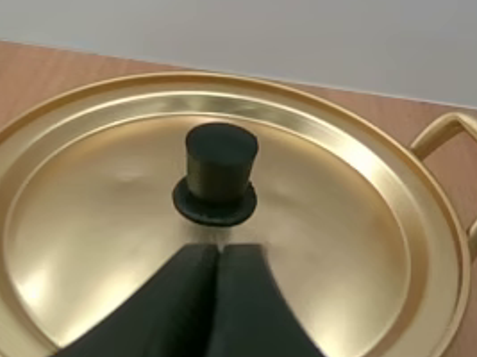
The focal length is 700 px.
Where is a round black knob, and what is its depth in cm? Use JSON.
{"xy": [217, 191], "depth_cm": 21.5}
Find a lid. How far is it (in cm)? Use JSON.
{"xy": [65, 213], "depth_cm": 21.4}
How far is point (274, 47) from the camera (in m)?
0.430
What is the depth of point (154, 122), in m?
0.261
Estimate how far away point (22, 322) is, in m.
0.176
